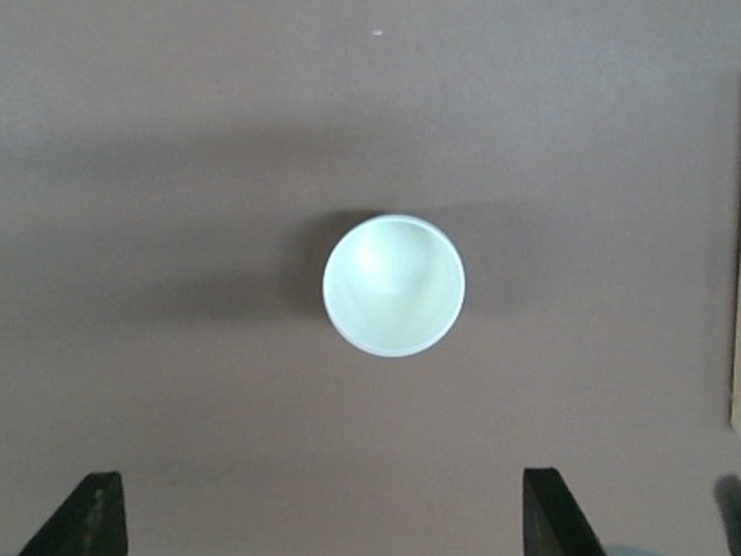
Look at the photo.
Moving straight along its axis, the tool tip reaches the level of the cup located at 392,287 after 0.276 meters.
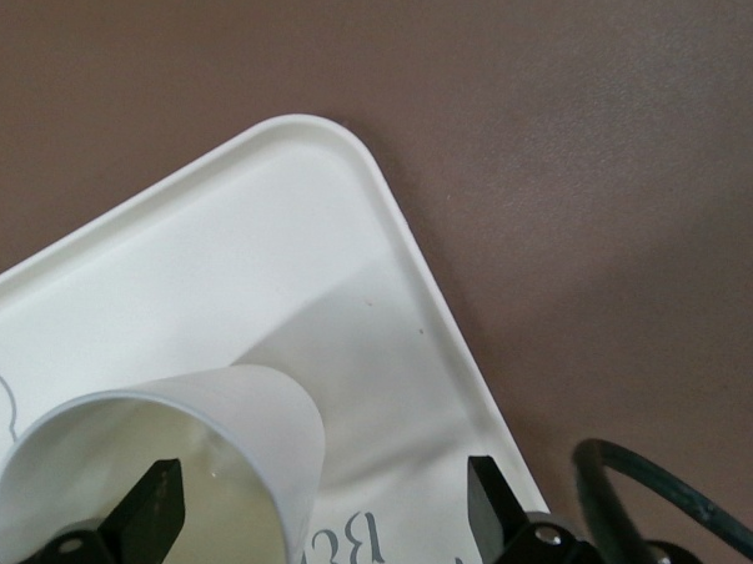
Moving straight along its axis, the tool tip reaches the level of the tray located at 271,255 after 0.032 meters.
